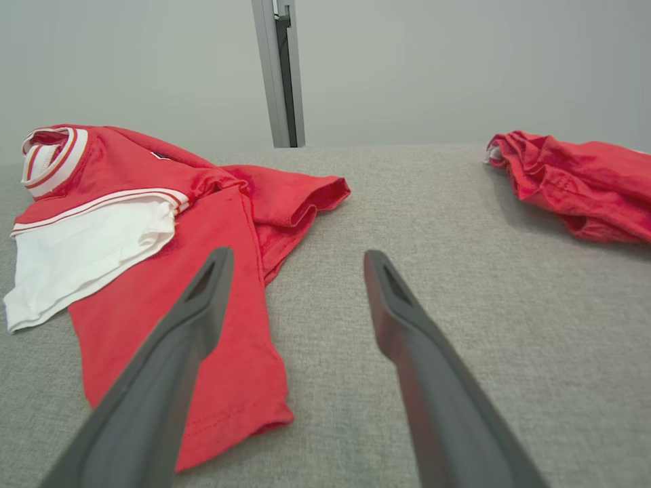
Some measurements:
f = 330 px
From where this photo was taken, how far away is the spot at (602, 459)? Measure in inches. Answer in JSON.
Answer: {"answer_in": 5.3}
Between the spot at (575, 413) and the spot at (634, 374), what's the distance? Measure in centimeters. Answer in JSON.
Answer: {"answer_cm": 4.1}
